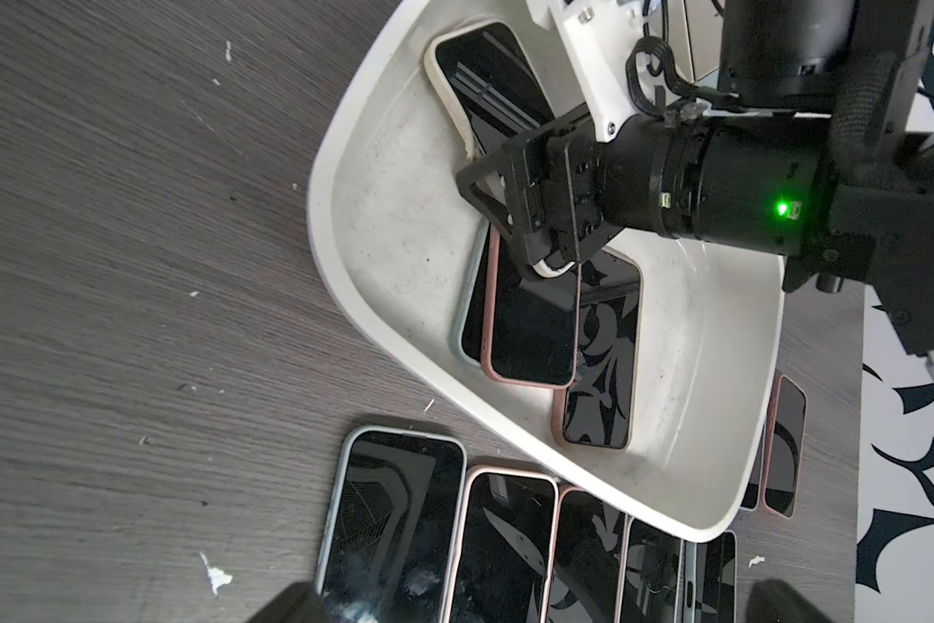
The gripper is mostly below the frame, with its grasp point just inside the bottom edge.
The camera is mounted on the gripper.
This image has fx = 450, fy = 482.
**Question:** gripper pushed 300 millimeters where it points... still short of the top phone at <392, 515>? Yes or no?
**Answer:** no

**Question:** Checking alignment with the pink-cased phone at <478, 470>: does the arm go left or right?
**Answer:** left

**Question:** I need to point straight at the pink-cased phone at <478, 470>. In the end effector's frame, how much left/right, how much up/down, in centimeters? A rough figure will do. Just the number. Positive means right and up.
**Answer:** -3, -11

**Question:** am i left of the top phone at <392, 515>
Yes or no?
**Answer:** no

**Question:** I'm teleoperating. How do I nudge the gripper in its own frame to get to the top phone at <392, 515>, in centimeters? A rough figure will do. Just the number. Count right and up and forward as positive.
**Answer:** -8, -11, 13

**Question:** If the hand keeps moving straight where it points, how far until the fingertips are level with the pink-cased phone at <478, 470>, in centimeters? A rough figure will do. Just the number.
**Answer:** 17

